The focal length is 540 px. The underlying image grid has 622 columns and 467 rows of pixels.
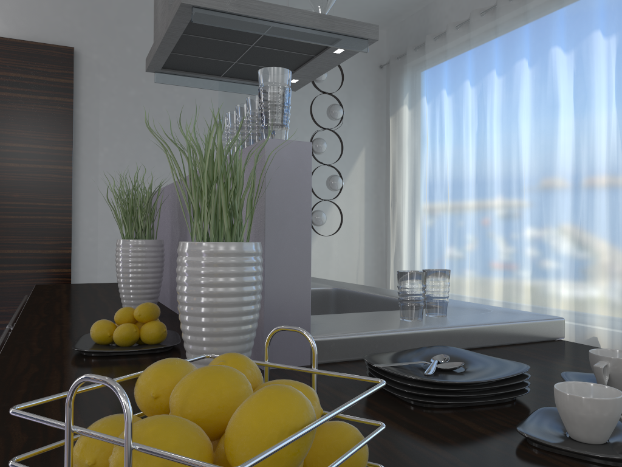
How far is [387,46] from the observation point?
6171 millimetres

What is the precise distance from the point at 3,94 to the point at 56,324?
9.52 feet

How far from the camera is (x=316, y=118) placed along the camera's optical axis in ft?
19.1

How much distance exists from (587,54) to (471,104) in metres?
1.13

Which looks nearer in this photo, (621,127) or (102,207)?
(621,127)

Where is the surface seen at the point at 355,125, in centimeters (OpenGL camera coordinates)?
(50, 121, -602)

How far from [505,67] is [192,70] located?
2681 millimetres

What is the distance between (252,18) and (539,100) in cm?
269

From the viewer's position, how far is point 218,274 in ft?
2.86

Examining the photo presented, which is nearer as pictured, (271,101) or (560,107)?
(271,101)

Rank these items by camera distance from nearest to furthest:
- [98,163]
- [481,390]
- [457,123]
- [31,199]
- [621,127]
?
1. [481,390]
2. [621,127]
3. [31,199]
4. [98,163]
5. [457,123]

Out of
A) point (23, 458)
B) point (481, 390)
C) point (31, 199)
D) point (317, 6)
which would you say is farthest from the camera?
point (31, 199)

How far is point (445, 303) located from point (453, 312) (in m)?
0.11

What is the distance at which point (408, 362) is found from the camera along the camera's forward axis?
0.93m

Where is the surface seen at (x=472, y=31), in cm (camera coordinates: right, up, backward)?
(142, 177, -473)

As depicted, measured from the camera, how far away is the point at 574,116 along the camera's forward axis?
3777mm

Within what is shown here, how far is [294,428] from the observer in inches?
12.7

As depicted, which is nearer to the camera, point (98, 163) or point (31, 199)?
point (31, 199)

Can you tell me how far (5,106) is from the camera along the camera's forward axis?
12.4ft

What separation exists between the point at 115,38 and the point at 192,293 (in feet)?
12.6

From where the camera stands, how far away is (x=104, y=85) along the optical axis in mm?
4105

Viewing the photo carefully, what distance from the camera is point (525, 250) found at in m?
4.22

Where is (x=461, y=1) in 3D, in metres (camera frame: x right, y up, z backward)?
(1.41, 2.16, -5.03)
